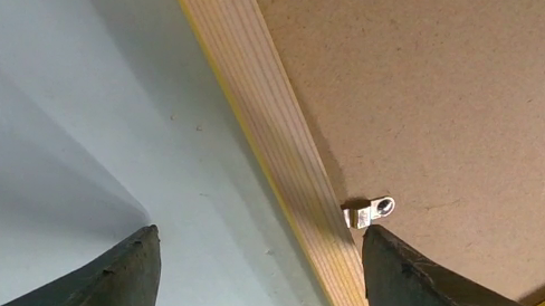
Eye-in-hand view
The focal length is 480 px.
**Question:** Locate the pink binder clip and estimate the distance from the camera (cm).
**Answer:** no pink binder clip in this image

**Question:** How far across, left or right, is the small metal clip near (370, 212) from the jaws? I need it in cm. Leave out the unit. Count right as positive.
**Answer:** 4

